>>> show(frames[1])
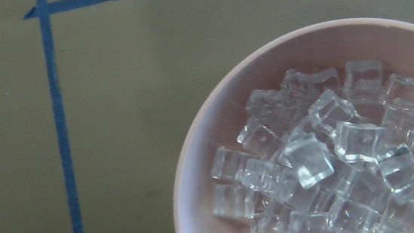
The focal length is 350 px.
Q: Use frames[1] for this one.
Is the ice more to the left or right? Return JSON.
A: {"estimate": "right"}
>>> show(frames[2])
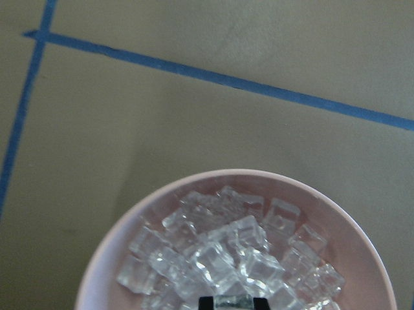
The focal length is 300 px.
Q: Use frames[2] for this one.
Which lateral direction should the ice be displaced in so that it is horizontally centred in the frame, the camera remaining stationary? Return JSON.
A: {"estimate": "right"}
